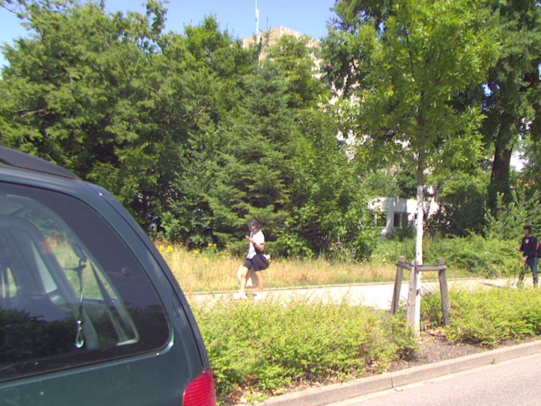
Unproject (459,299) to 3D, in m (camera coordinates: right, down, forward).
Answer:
(2.95, 1.43, 8.65)

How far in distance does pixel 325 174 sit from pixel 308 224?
209cm

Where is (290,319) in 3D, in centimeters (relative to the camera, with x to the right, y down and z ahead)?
(23, 120, 604)

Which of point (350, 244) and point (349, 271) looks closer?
point (349, 271)

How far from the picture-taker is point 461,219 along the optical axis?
1017 inches

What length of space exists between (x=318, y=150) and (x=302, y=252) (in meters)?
3.68

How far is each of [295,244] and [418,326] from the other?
1128 cm

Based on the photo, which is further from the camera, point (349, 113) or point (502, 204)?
point (502, 204)

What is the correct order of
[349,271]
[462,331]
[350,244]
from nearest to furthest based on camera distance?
[462,331] < [349,271] < [350,244]

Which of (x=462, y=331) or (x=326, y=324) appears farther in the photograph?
(x=462, y=331)

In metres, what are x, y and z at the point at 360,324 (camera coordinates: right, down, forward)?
(1.02, 1.30, 6.26)

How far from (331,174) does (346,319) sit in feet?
36.9

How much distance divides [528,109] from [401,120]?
16.3 m

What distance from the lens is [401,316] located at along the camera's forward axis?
6695mm

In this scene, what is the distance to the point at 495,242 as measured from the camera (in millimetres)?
19940

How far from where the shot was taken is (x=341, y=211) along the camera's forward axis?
57.7ft

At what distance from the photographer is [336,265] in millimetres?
16104

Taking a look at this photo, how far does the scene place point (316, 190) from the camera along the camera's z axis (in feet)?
60.4

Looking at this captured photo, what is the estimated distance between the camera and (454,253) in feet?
64.0

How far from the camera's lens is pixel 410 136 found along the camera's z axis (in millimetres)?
8122

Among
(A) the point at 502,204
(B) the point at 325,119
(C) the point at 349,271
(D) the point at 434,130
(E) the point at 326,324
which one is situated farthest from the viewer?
(A) the point at 502,204

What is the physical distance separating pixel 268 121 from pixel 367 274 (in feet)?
22.6

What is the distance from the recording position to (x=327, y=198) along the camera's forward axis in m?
20.9
